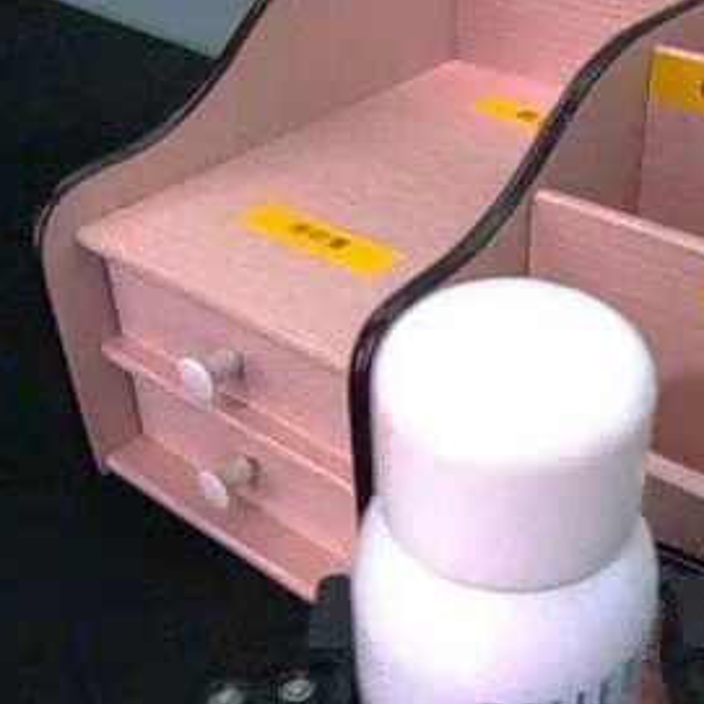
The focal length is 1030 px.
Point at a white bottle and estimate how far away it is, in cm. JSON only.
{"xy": [507, 549], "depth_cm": 11.6}
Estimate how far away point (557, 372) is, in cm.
11.6
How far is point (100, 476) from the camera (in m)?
0.32
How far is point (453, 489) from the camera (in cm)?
11.3
